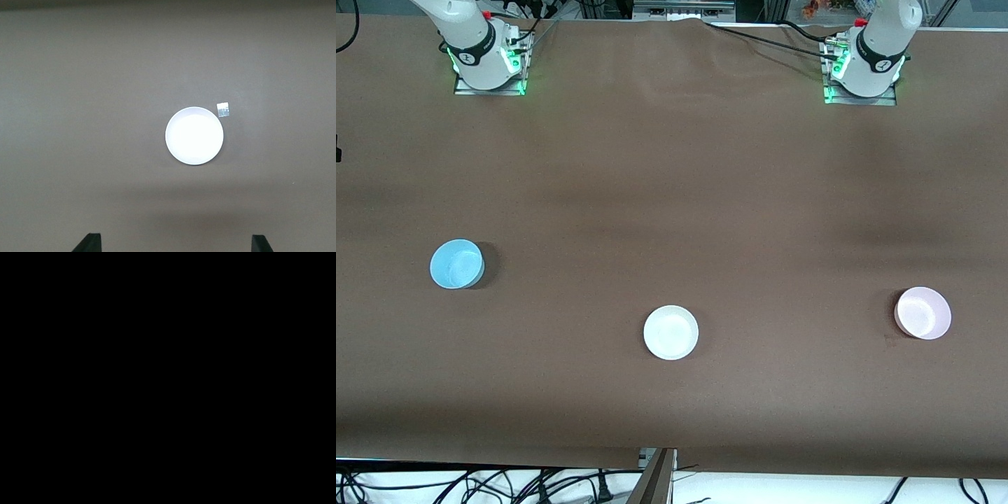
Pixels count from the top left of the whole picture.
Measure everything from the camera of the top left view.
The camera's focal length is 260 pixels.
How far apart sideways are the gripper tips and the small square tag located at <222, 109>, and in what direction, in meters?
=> Should be 0.074 m to the right.
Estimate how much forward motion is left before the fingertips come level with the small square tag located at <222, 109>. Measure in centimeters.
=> That'd be 40.7 cm.
